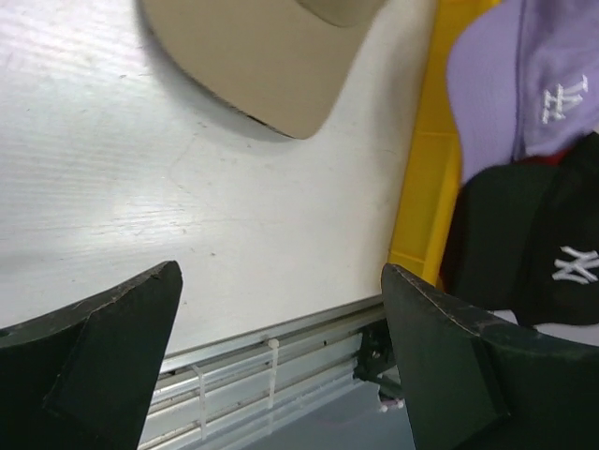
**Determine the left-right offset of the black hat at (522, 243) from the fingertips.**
217 mm right

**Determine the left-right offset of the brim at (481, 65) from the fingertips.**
159 mm right

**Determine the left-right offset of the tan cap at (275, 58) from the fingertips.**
6 mm left

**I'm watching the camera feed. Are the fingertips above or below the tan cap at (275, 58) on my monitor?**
below

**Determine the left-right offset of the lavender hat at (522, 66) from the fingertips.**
198 mm right

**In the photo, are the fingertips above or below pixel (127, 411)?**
above

